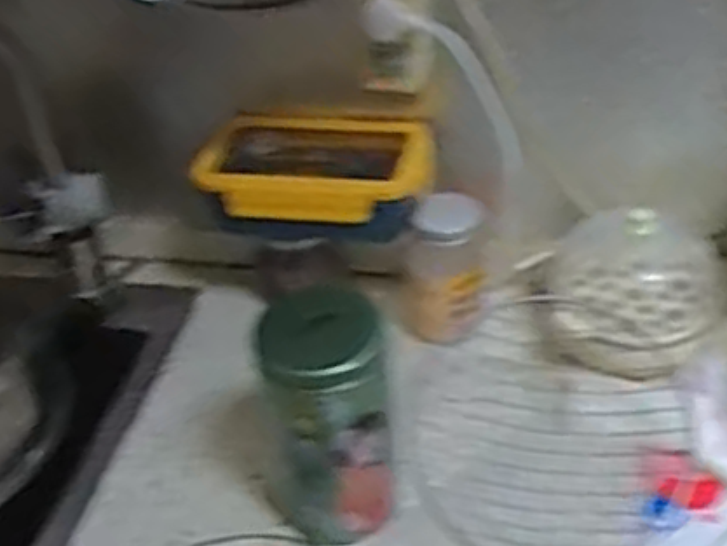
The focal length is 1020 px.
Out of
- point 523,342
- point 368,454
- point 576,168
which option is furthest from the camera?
point 576,168

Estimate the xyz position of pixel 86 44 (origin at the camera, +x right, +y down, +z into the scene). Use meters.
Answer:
(-0.246, -0.203, 0.919)

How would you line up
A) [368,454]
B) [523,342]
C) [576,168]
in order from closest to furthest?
[368,454] < [523,342] < [576,168]

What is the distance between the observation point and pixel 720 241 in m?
0.94

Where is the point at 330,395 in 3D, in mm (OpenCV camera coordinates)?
(-22, 83, 693)

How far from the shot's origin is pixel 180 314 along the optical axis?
3.323ft

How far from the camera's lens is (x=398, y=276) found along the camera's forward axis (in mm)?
976

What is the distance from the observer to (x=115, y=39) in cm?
91.5

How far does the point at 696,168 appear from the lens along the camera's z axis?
0.95m

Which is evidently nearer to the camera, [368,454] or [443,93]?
[368,454]

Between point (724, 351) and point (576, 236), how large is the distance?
0.17 meters

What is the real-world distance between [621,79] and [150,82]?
0.46 meters

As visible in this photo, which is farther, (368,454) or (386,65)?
(386,65)

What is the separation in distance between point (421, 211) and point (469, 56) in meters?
0.14

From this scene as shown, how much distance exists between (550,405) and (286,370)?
24.2 cm

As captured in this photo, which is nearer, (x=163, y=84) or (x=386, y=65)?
(x=386, y=65)

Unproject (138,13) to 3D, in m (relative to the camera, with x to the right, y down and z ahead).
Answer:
(-0.191, -0.221, 0.874)

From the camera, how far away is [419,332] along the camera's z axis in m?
0.93

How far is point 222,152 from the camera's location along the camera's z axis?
93.1 centimetres

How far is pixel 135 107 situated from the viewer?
41.53 inches

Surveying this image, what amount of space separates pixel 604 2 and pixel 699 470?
395mm

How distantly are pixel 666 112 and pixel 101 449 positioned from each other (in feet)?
1.91

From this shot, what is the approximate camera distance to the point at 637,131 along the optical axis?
932 mm
